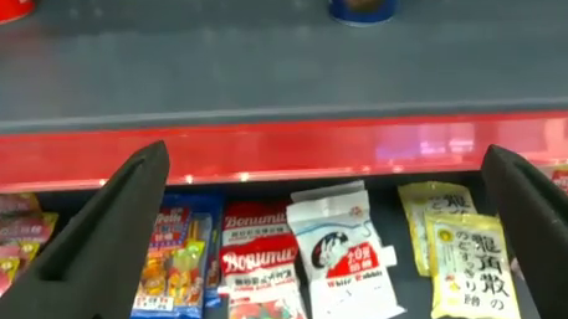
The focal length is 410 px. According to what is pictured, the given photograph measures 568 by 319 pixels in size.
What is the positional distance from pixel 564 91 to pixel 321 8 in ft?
0.786

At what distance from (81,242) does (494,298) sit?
65.6cm

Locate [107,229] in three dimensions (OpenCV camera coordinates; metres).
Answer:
(-0.039, 0.016, 0.091)

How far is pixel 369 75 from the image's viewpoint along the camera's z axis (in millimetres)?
325

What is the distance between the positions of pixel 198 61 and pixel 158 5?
141 mm

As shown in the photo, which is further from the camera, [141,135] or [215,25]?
[215,25]

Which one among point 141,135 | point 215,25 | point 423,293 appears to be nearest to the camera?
point 141,135

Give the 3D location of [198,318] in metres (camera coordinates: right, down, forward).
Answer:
(-0.125, 0.233, 0.589)

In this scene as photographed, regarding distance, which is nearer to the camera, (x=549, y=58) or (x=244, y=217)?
(x=549, y=58)

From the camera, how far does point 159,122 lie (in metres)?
0.291

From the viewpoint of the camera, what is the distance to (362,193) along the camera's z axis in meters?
0.689

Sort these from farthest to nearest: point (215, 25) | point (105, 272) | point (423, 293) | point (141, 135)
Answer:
point (423, 293)
point (215, 25)
point (141, 135)
point (105, 272)

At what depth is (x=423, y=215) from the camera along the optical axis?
0.709 metres

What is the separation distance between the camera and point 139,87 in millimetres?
328

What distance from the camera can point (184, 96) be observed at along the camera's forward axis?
1.030 ft

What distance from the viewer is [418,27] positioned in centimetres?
38.4

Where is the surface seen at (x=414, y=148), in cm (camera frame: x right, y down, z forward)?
(9.3, -0.8, 28.8)

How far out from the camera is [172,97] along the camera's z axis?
315 mm

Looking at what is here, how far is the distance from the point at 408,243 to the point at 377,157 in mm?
451

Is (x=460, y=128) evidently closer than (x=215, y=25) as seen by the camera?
Yes

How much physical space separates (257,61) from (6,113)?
0.637 ft

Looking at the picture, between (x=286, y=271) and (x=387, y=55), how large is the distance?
38.2cm

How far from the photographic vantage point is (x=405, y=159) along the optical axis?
29.0cm
